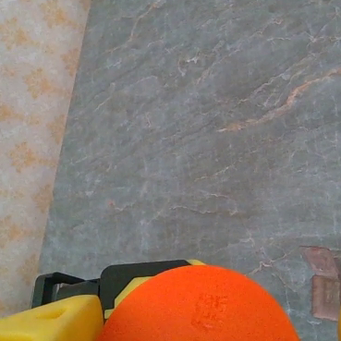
Q: How far across, left or right, is the bottle cap at (192, 324) from the jaws, in centimeters?
A: Left 0.6 centimetres.
